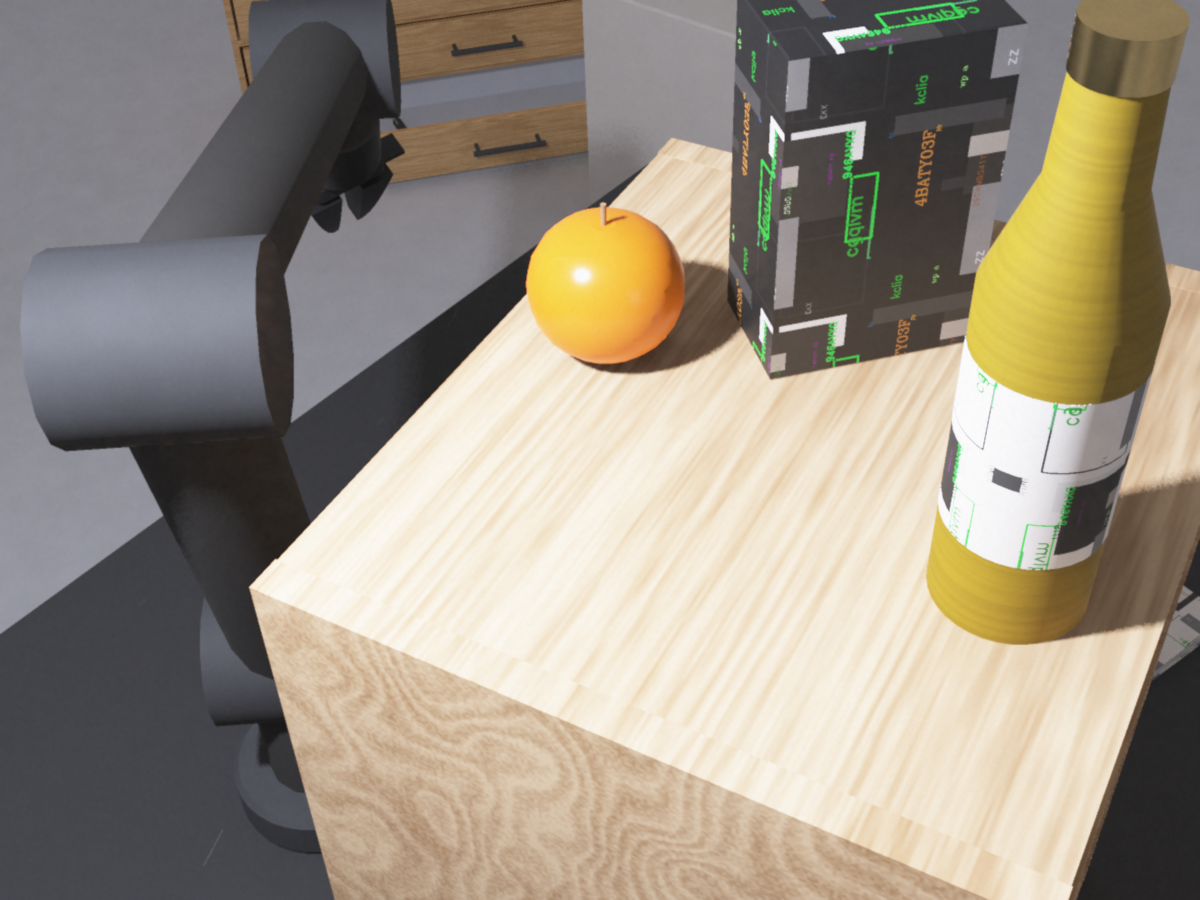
Q1. Which sits in front relative to the camera, pixel <272, 747> or pixel <167, 592>?
A1. pixel <272, 747>

Q2. Can you tell how far the bottle near <1061, 344> is from the camera? Give it in cm.
A2. 46.2 centimetres

Q3. How long would a straight line from the bottle near <1061, 344> to the box near <865, 172> be? Give it in cm.
A3. 16.8 centimetres

Q4. Need to know the nearer one: pixel <329, 773> or pixel <1049, 91>.
A4. pixel <329, 773>

